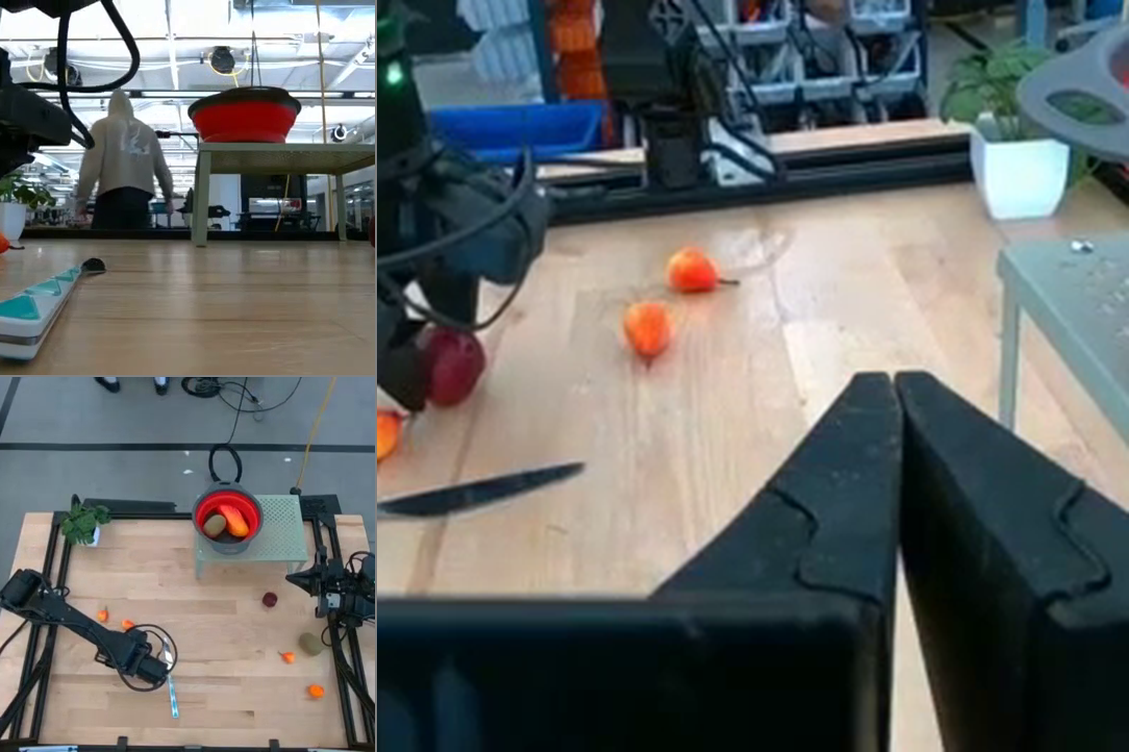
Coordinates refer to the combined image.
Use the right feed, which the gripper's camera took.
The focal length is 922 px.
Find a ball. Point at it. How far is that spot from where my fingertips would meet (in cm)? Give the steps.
Where the fingertips would meet: pixel (886, 408), depth ≈ 10.9 cm
Ball: pixel (454, 368), depth ≈ 54.4 cm
Forward = object depth − fingertip depth = 54.4 − 10.9 = 43.5 cm
Right of the fingertips ≈ -21.4 cm
Down from the fingertips ≈ 5.0 cm
Total distance = √(forward² + right² + down²) = √(43.5² + (-21.4)² + 5.0²) = 48.7 cm
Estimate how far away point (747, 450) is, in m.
0.50
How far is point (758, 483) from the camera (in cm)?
47.7
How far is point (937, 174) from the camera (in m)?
0.83
